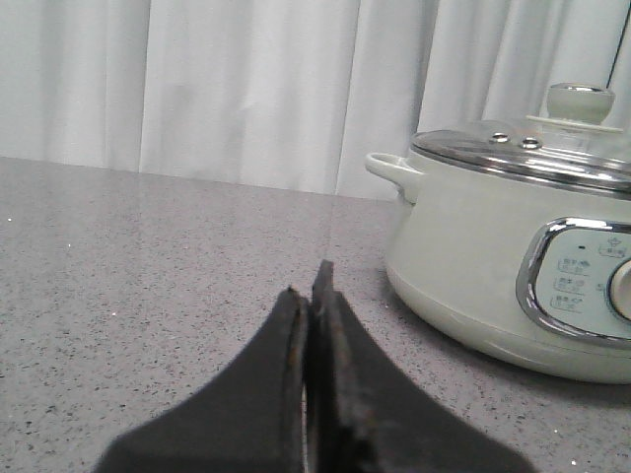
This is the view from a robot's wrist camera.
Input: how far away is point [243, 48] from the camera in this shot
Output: Somewhere near 732 millimeters.
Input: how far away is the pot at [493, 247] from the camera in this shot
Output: Somewhere near 307 millimeters.
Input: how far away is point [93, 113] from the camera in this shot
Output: Somewhere near 752 millimeters.
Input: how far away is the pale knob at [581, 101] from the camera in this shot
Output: Somewhere near 359 millimeters.
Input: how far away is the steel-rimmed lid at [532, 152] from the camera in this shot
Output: Somewhere near 308 millimeters.
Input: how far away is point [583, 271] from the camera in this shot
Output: Somewhere near 280 millimeters.
